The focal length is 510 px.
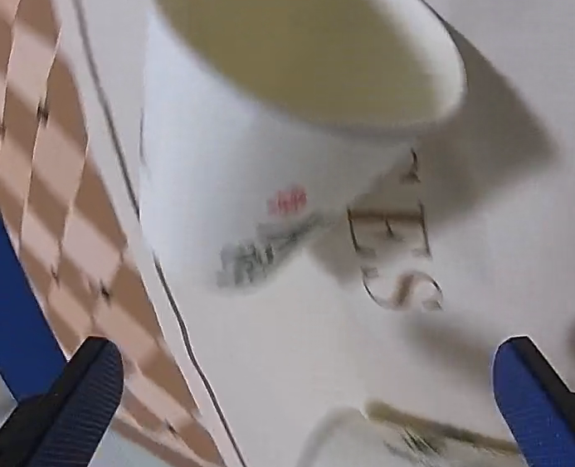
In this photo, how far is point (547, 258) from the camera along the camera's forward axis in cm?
14.4

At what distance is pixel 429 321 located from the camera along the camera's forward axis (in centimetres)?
18.3

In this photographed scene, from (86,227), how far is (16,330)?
840mm

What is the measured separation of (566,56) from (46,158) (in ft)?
1.02

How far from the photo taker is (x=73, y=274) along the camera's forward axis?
1.196 ft

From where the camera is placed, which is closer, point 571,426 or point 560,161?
point 571,426

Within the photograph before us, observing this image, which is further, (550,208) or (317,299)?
(317,299)

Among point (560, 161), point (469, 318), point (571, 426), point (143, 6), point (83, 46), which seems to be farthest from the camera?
point (83, 46)

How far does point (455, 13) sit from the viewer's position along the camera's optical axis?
5.10 inches

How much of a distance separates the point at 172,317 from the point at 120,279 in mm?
48

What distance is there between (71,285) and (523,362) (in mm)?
357

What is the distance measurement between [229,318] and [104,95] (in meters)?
0.13

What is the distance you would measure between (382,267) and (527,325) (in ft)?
0.19

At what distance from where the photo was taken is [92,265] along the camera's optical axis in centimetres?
33.6

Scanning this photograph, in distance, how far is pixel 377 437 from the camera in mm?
179

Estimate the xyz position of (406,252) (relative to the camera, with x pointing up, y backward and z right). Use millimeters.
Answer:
(-7, -176, 42)

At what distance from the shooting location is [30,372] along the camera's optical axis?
1.00 meters

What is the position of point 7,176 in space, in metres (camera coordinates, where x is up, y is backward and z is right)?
(0.044, -0.379, -0.235)

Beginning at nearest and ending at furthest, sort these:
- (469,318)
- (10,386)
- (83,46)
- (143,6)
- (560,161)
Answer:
1. (560,161)
2. (469,318)
3. (143,6)
4. (83,46)
5. (10,386)

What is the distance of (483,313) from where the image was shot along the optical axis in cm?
16.7

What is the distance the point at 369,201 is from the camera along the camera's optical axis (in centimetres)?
17.7

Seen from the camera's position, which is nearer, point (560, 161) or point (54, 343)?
point (560, 161)

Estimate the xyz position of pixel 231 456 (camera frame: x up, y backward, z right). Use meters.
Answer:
(-0.158, -0.336, -0.041)
